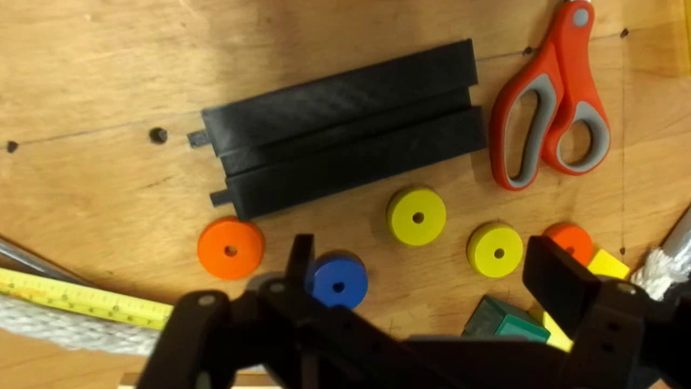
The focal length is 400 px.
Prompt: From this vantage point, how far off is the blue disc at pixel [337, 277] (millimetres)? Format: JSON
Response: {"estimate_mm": 243}

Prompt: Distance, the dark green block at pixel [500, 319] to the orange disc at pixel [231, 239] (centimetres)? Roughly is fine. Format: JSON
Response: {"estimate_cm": 17}

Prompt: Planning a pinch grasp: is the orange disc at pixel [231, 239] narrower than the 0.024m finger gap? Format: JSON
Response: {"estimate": false}

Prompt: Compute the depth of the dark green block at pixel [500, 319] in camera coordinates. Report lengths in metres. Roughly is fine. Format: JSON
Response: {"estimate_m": 0.25}

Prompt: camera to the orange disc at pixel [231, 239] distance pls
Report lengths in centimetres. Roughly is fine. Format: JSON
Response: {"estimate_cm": 23}

